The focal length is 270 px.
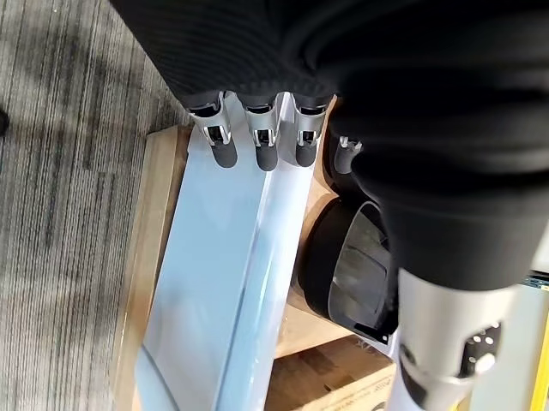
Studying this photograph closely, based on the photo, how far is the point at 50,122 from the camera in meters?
0.517

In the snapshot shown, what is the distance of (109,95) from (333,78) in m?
0.673

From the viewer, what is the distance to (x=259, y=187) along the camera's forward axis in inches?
8.32

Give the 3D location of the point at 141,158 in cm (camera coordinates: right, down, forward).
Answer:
(-32.2, -14.4, 62.3)

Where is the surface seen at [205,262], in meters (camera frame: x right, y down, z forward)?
(-0.086, 0.048, 0.309)

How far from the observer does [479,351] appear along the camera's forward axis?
2.59 inches

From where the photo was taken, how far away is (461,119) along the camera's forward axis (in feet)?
0.150

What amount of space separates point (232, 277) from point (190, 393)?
0.447 ft

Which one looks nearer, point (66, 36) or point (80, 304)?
point (66, 36)

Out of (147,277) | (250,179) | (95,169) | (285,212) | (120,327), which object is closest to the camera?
(285,212)

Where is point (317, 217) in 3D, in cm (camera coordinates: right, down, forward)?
(4.2, -0.3, 30.1)

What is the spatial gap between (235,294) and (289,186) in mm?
101

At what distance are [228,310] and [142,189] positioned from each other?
1.520ft

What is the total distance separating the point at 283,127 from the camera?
0.198 m

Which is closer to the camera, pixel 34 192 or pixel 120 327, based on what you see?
pixel 34 192

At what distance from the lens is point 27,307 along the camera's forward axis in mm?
530

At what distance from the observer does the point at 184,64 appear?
7.8cm

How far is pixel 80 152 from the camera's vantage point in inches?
21.67

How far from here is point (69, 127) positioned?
1.754ft

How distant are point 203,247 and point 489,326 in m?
0.296

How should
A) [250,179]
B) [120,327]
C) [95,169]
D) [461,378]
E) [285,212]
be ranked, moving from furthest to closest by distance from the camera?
[120,327]
[95,169]
[250,179]
[285,212]
[461,378]

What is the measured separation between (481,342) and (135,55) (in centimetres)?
75.2

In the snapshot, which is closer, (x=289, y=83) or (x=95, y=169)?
(x=289, y=83)
